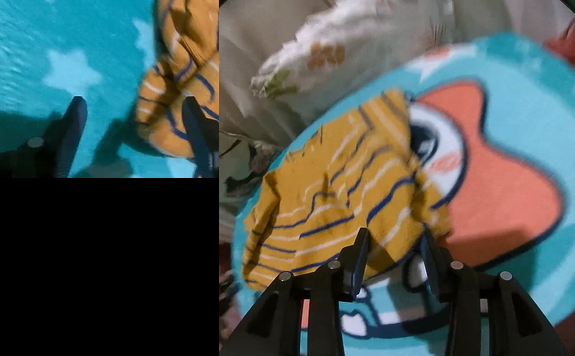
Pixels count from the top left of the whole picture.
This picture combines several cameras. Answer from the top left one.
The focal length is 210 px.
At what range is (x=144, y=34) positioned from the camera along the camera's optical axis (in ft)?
0.80

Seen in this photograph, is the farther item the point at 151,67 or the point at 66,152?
the point at 151,67

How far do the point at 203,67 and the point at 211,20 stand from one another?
0.06 meters

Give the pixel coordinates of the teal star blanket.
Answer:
[8, 22]

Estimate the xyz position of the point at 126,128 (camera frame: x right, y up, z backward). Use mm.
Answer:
(16, -40, -210)

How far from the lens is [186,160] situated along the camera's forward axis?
0.22 m

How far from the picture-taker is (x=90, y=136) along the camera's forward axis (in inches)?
7.82

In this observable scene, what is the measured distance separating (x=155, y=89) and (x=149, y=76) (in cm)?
1.6

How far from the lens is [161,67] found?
22.6 cm

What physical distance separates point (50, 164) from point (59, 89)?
129 millimetres

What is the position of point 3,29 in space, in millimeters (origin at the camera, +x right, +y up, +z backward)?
(-116, 57, -198)

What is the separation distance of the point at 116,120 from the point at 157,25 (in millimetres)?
130

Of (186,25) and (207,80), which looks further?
(186,25)

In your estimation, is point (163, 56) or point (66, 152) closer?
point (66, 152)

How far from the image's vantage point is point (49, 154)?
0.265ft

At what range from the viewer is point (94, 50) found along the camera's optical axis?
0.22 metres

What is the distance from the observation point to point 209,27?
203 millimetres

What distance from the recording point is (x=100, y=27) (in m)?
0.23
